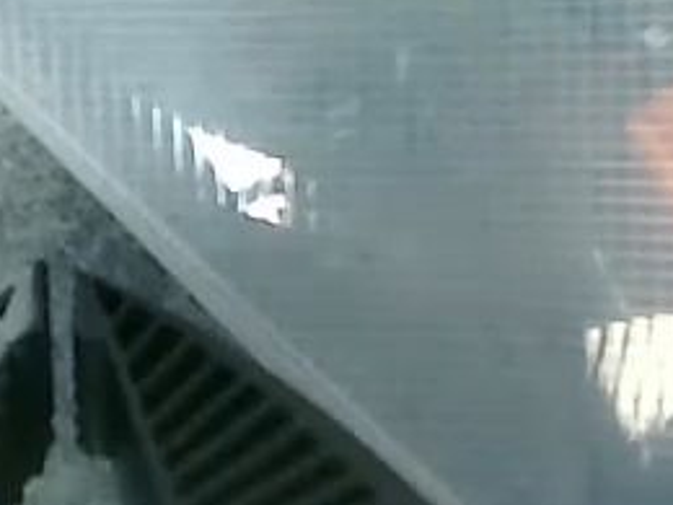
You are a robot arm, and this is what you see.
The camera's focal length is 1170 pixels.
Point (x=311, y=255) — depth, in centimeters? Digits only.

13.5

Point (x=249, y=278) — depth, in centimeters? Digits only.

13.4

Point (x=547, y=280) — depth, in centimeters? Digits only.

13.7

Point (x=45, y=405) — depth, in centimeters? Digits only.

12.0

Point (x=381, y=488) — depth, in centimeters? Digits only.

9.6

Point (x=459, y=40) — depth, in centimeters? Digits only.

13.7

